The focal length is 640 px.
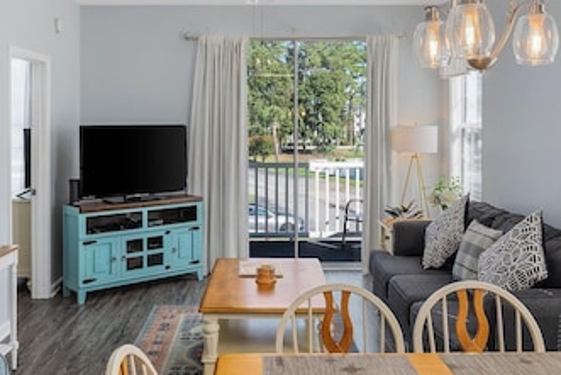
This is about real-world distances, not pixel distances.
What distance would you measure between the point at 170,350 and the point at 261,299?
831mm

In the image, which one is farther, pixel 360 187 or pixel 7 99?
pixel 360 187

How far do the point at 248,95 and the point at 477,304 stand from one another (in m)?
4.30

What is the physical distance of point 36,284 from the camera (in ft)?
17.6

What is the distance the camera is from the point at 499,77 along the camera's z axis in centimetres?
499

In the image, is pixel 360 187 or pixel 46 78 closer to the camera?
pixel 46 78

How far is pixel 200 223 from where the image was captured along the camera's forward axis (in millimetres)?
5929

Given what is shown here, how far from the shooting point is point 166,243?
573 centimetres

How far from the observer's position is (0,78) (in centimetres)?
426

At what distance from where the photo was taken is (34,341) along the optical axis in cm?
433

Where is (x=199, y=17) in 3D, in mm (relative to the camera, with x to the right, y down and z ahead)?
(-792, -1649, 6132)

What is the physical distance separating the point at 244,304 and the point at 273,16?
3445 millimetres

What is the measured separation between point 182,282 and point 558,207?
326 cm

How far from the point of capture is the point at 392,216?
19.6 ft

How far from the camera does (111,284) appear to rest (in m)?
5.41

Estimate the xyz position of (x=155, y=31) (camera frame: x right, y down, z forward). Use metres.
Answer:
(-1.22, -1.52, 6.14)

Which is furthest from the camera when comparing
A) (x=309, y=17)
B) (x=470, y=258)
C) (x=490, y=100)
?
(x=309, y=17)

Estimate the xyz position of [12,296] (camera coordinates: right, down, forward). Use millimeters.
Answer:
(-1661, 666, 4040)

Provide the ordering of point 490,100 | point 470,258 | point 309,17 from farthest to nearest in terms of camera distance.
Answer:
1. point 309,17
2. point 490,100
3. point 470,258

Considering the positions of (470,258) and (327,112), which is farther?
(327,112)

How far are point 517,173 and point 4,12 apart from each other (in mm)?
3783

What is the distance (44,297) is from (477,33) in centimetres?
457

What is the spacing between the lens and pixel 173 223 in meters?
5.78
